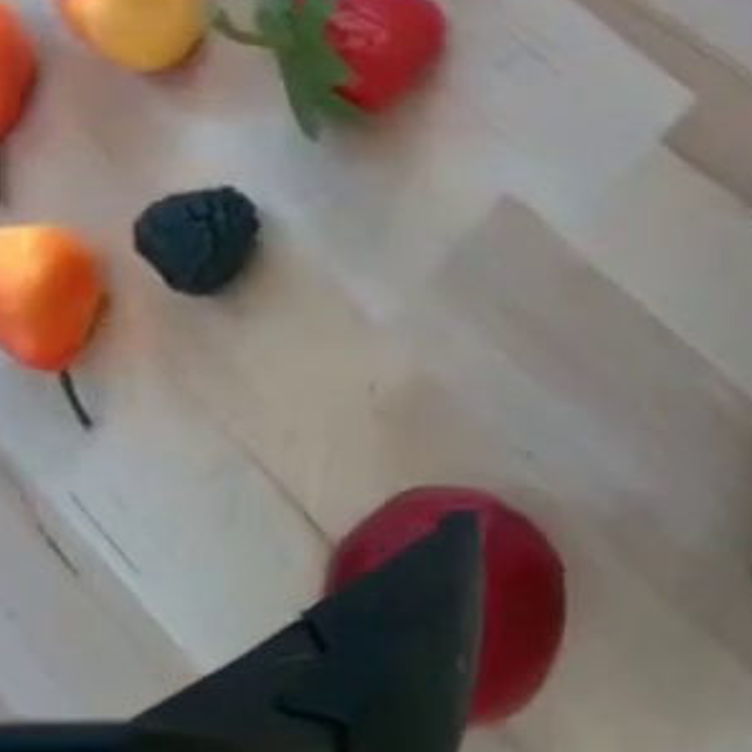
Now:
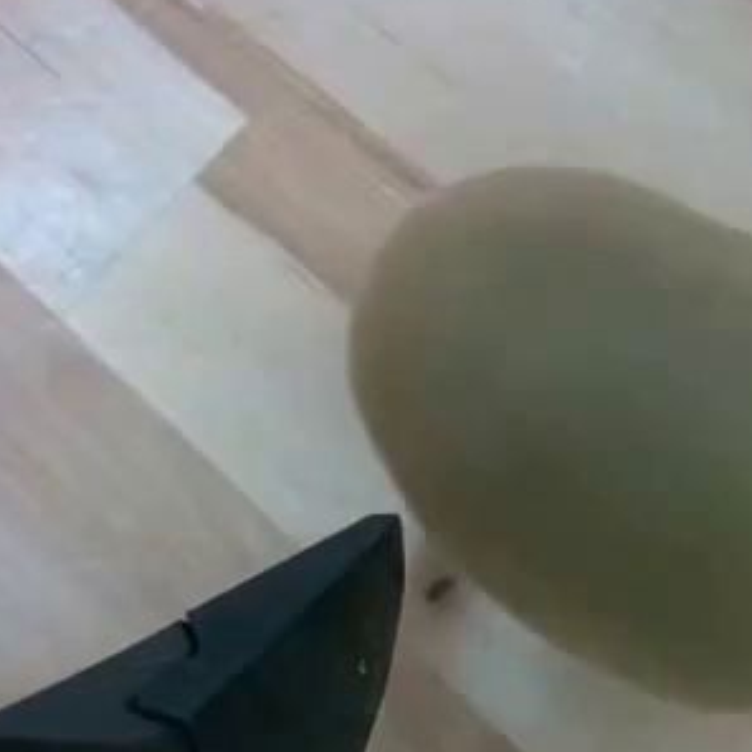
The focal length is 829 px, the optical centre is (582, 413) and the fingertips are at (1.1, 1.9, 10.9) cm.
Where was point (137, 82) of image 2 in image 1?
[614, 73]
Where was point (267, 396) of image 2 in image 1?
[722, 292]
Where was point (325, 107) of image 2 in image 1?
out of view
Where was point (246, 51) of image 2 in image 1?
[695, 47]
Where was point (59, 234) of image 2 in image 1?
[563, 182]
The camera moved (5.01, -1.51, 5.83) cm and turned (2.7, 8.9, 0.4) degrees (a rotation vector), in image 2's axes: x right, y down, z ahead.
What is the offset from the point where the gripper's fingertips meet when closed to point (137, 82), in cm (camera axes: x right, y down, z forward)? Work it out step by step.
Match in image 1: (614, 73)
Lens distortion: small
Corrected for the turn = (614, 73) rotated by (-2.7, -8.9, -0.4) degrees = (483, 116)
Parallax in x = 483 − 137 = 346 px
Pixels from centre = 483 − 582 = -99 px
Depth = (focal length × move right − pixels from centre × move ahead) ÷ parallax = (829 × 5.01 − (-99) × 5.83) ÷ 346 = (4153.29 − (-577.17)) ÷ 346 = 4730.46 ÷ 346 = 13.7 cm
Right of the camera = (x − centre x) × depth ÷ focal length = (137 − 582) × 13.7 ÷ 829 = -7.4 cm
Down from the camera = (y − centre y) × depth ÷ focal length = (82 − 413) × 13.7 ÷ 829 = -5.5 cm
From the fingertips = (right, down, depth) − fingertips = (-7.4, -5.5, 13.7) − (1.1, 1.9, 10.9) = (-8.5, -7.4, 2.8) cm
Is that point where the fingertips would close? no
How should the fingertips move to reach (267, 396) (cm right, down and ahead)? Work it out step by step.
Match in image 1: (722, 292)
Lens distortion: small
Corrected for the turn = (722, 292) rotated by (-2.7, -8.9, -0.4) degrees = (591, 333)
Parallax in x = 591 − 267 = 324 px
Pixels from centre = 591 − 582 = 9 px
Depth = (focal length × move right − pixels from centre × move ahead) ÷ parallax = (829 × 5.01 − 9 × 5.83) ÷ 324 = (4153.29 − 52.47) ÷ 324 = 4100.82 ÷ 324 = 12.7 cm
Right of the camera = (x − centre x) × depth ÷ focal length = (267 − 582) × 12.7 ÷ 829 = -4.8 cm
Down from the camera = (y − centre y) × depth ÷ focal length = (396 − 413) × 12.7 ÷ 829 = -0.3 cm
From the fingertips = (right, down, depth) − fingertips = (-4.8, -0.3, 12.7) − (1.1, 1.9, 10.9) = (-5.9, -2.2, 1.8) cm
Is that point where the fingertips would close? no
